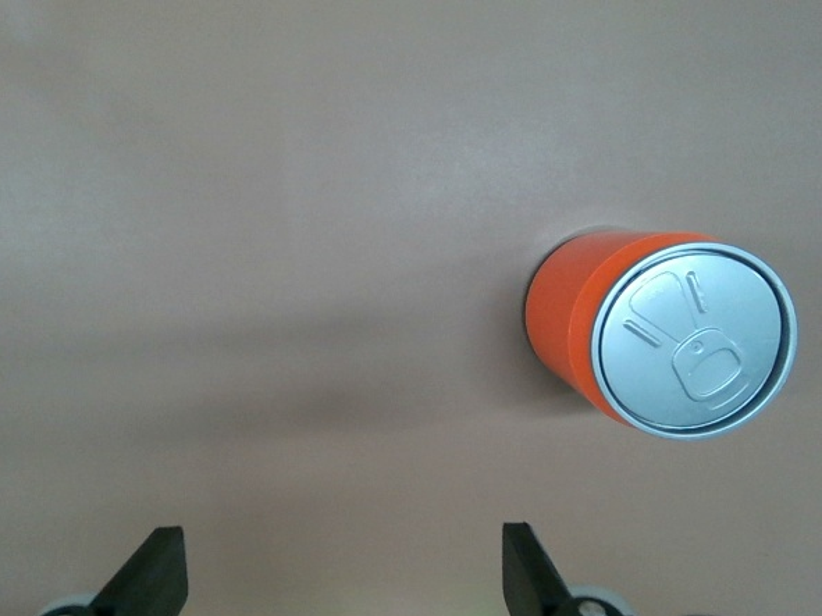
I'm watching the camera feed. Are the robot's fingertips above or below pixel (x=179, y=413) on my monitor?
In the picture, the robot's fingertips are below pixel (x=179, y=413).
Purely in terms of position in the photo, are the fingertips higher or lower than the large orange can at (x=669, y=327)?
In the photo, the fingertips appear lower than the large orange can at (x=669, y=327).
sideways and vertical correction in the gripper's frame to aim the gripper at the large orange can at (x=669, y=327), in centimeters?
Move 24.9 cm right and 3.5 cm up.
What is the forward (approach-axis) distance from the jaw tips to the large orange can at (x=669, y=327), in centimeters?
I'd say 27.5 cm.
